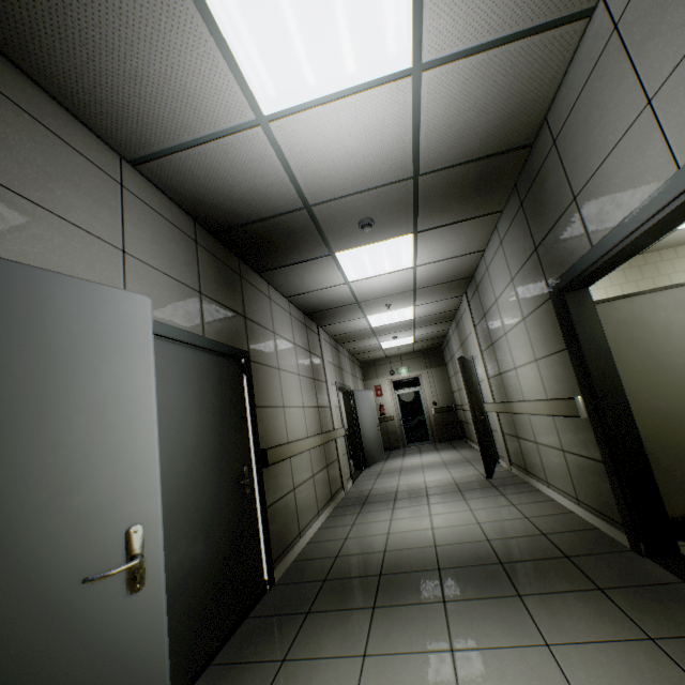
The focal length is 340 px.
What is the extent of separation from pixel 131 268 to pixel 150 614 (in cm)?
187

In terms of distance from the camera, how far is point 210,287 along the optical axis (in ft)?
10.3

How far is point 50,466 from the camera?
1127mm

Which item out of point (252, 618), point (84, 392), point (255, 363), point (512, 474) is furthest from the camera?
point (512, 474)

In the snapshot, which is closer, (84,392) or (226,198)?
(84,392)

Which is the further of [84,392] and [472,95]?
[472,95]

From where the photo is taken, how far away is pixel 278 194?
294 centimetres

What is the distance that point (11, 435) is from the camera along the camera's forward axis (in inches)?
41.7

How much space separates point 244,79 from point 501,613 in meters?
3.57

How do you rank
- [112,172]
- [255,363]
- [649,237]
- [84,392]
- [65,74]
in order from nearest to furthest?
1. [84,392]
2. [65,74]
3. [649,237]
4. [112,172]
5. [255,363]

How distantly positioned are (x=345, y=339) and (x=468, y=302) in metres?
3.29

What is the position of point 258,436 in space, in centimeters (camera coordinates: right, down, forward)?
(-84, 93, 342)

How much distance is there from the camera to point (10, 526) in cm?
101

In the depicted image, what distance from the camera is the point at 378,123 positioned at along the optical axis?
2396 mm

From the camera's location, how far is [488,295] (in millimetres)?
5137

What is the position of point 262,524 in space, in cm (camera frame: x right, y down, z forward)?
(-73, 167, 314)

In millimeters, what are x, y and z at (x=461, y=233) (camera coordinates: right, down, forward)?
(1466, -1334, 4207)

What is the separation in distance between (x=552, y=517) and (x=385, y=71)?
166 inches

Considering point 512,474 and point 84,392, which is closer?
point 84,392

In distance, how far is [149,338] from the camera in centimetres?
156

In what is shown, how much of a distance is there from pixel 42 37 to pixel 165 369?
177cm

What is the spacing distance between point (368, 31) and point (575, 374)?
2.90m

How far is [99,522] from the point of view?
1.21m
